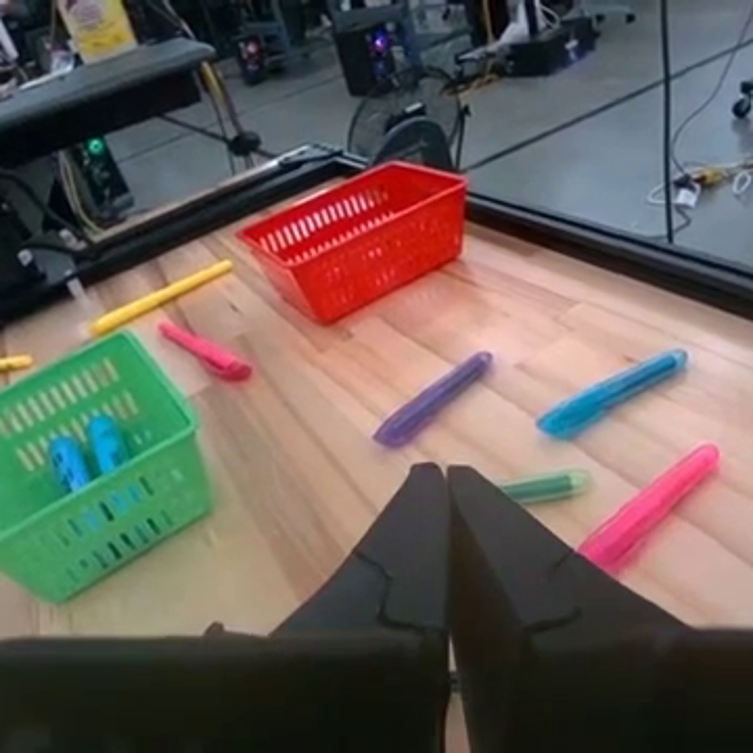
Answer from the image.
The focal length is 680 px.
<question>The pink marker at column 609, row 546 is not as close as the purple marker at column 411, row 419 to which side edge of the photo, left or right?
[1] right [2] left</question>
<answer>2</answer>
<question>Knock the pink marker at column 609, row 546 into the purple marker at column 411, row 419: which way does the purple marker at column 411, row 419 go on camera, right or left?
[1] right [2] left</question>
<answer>2</answer>
